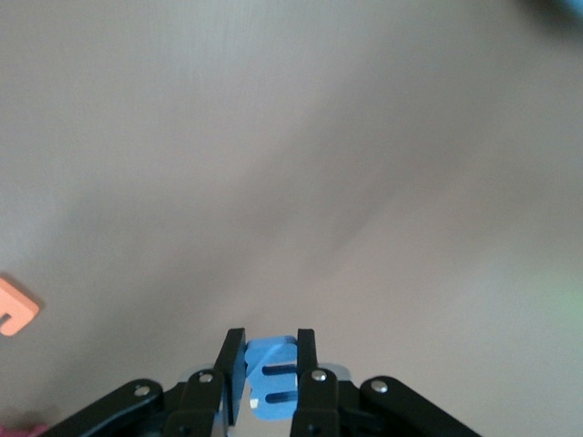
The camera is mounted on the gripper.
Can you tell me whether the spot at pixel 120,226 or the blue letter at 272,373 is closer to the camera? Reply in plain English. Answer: Of the spot at pixel 120,226 and the blue letter at 272,373, the camera is closer to the blue letter at 272,373.
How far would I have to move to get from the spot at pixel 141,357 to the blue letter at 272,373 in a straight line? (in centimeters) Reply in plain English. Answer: Between the spot at pixel 141,357 and the blue letter at 272,373, the distance is 13.0 cm.
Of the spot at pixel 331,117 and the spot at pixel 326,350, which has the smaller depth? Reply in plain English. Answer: Measured from the camera, the closer of the spot at pixel 331,117 and the spot at pixel 326,350 is the spot at pixel 331,117.
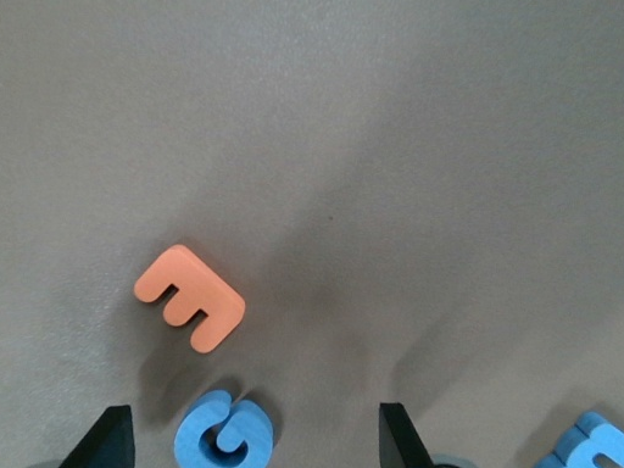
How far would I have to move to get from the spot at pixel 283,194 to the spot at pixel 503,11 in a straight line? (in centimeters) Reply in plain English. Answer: Between the spot at pixel 283,194 and the spot at pixel 503,11, the distance is 8.4 cm.
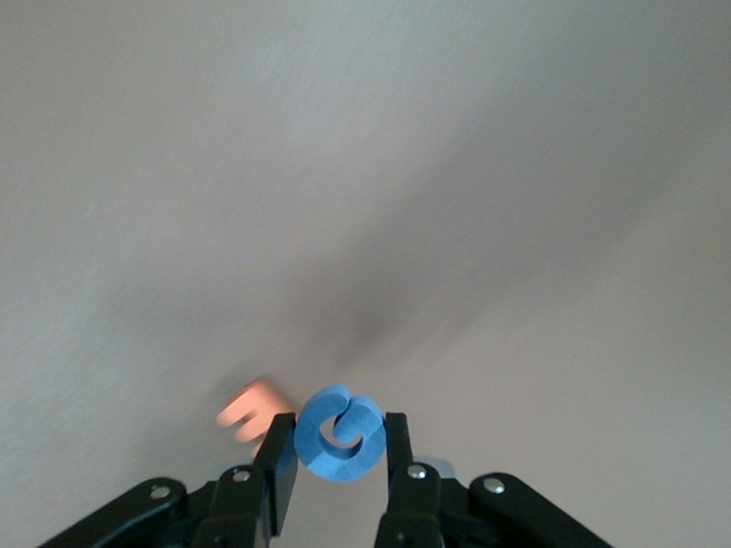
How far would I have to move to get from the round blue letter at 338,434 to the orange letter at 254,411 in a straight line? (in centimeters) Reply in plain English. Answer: Between the round blue letter at 338,434 and the orange letter at 254,411, the distance is 6.6 cm.
